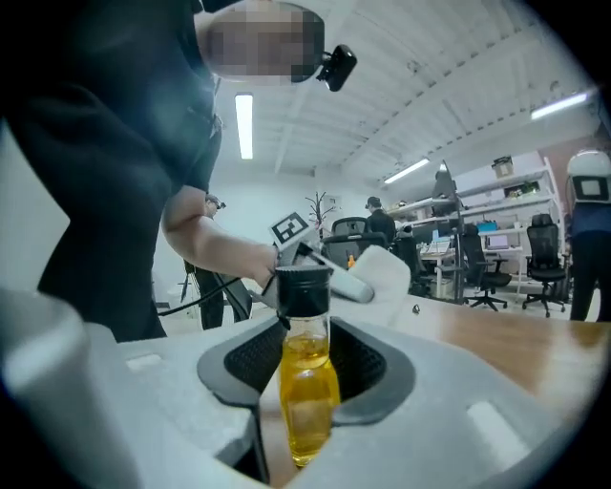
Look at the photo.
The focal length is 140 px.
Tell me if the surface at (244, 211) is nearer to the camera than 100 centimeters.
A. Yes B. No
B
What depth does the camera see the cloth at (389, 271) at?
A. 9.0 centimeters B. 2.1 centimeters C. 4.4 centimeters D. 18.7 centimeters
D
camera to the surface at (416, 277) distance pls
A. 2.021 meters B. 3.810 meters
A
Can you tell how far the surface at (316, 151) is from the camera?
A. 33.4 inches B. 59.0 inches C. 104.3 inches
C
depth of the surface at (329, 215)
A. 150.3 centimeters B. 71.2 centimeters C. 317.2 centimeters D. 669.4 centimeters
C
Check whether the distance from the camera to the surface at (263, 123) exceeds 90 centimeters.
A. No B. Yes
B
